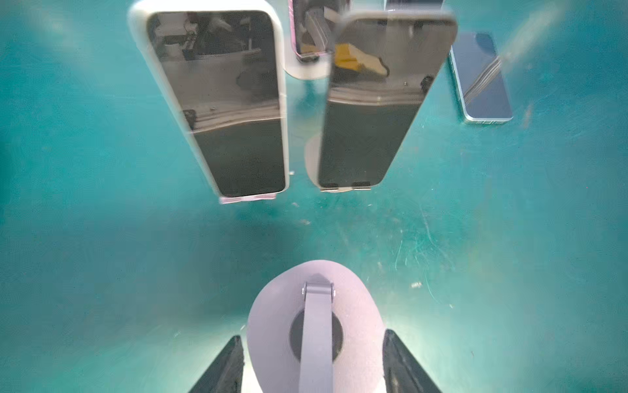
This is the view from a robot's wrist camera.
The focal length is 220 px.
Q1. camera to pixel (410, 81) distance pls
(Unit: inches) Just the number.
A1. 5.0

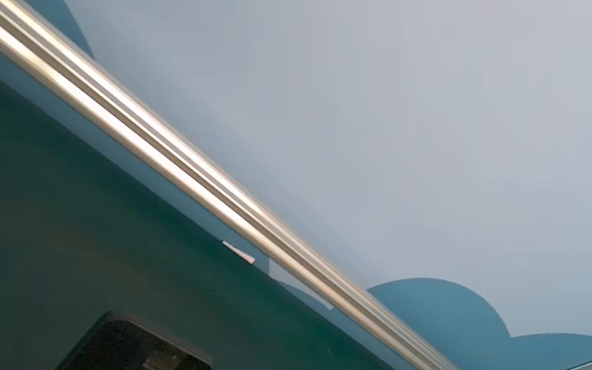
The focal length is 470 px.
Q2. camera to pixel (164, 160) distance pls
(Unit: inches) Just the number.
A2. 18.8

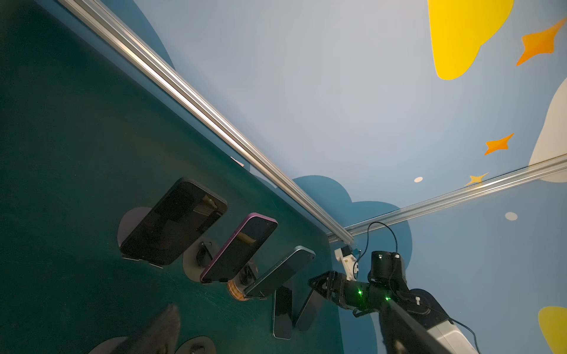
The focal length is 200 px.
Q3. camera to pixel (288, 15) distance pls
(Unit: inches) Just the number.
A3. 13.2

